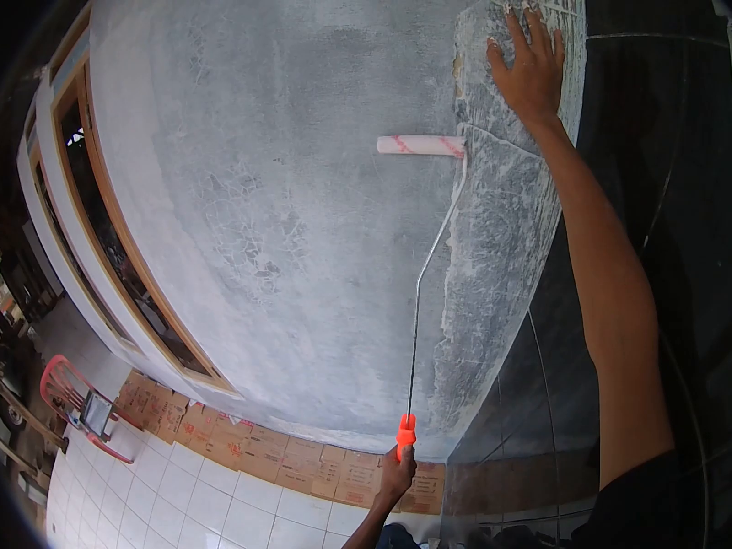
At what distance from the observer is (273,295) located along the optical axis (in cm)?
62.6

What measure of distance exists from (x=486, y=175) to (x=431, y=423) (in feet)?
2.997

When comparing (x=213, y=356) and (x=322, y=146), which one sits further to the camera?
(x=213, y=356)

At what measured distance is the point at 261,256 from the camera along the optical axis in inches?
21.81

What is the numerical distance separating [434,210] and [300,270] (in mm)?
289

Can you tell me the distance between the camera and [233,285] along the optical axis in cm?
63.3

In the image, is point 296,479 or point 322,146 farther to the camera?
point 296,479

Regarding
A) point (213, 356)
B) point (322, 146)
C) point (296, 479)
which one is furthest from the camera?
point (296, 479)

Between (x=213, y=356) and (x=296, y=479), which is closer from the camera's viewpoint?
(x=213, y=356)

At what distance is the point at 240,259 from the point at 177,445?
184.6cm

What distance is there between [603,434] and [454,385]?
2.102 feet

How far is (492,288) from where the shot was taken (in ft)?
1.602

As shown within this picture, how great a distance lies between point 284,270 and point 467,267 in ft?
1.178

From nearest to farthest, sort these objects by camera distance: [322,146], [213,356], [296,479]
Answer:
[322,146] < [213,356] < [296,479]

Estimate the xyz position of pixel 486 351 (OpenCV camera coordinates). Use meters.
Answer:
(0.285, 0.185, 0.610)

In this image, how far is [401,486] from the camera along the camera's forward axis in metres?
0.393

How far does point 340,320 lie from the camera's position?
0.631m

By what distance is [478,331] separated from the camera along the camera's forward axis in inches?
22.35

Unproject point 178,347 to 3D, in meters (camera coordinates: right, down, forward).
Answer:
(-2.023, 0.752, 2.455)

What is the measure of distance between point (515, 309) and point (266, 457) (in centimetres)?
165.0

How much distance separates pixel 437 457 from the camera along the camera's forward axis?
4.160 feet

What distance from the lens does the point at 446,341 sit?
0.610 metres

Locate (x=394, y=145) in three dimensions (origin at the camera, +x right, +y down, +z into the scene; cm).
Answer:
(3.4, -16.7, 33.8)
